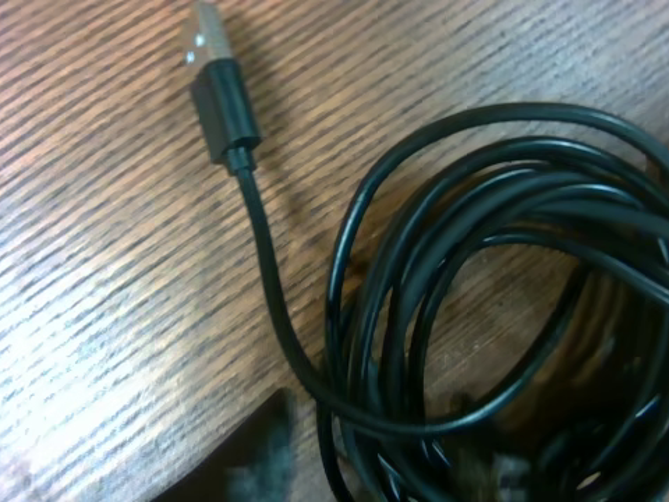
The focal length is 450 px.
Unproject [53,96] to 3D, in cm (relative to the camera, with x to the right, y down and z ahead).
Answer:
(-5.6, -3.1, 9.7)

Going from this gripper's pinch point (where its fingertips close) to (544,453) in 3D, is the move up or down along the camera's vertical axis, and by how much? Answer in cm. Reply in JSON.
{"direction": "down", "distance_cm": 1.8}

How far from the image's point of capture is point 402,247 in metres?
0.092

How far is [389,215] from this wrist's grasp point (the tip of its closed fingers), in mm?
44

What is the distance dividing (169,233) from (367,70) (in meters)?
0.057

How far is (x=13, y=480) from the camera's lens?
0.101m

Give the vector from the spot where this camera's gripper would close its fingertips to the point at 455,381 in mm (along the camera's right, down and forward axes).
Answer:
(22, -1, 17)

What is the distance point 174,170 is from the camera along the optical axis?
0.329 ft

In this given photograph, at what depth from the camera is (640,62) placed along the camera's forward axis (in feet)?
0.368

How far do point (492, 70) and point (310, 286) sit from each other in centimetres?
6.9

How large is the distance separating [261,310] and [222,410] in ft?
0.081

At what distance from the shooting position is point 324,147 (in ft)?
0.341

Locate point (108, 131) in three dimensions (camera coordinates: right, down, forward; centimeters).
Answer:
(-4.7, -2.5, 9.8)

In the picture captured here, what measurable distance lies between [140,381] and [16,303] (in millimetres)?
29

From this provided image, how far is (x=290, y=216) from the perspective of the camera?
104mm

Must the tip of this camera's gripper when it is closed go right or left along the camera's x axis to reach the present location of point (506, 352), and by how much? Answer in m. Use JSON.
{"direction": "right", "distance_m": 0.036}

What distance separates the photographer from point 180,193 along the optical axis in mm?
101

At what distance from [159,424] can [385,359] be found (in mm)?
53

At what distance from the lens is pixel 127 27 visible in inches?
3.82

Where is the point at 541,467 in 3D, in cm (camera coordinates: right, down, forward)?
(5.3, 5.5, 11.0)

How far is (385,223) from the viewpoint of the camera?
10.6 centimetres
